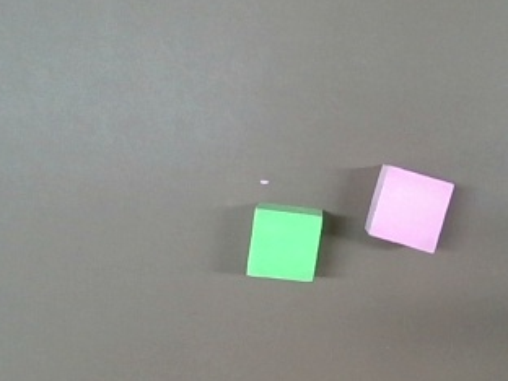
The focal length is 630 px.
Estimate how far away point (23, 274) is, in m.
0.617
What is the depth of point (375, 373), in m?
0.632
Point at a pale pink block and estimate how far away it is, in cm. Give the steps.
Pixel: (407, 204)
Edge pixels: (374, 198), (444, 219)
Size in the image = √((444 − 374)² + (219 − 198)²) = 73 px
Actual size ≈ 6.4 cm
Depth = focal length × actual size ÷ size in the image = 630 × 6.4 ÷ 73 = 55.2 cm
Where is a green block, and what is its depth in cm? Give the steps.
Pixel: (285, 232)
Edge pixels: (281, 279), (288, 208)
Size in the image = √((288 − 281)² + (279 − 208)²) = 71 px
Actual size ≈ 6.3 cm
Depth = focal length × actual size ÷ size in the image = 630 × 6.3 ÷ 71 = 55.9 cm
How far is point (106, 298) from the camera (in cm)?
62.1
